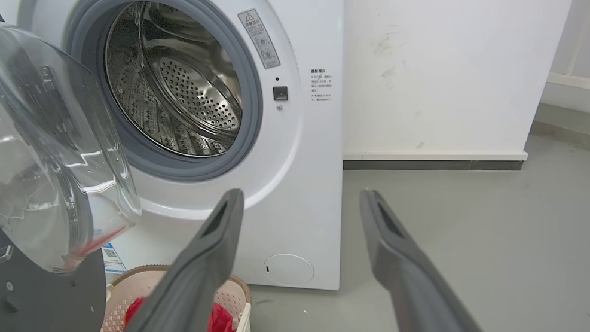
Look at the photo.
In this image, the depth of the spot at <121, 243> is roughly 68.4 centimeters.
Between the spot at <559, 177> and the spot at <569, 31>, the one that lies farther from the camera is the spot at <569, 31>.
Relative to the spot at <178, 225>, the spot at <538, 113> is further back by 81.7 centimeters.
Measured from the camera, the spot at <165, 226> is 63.2 centimeters away.
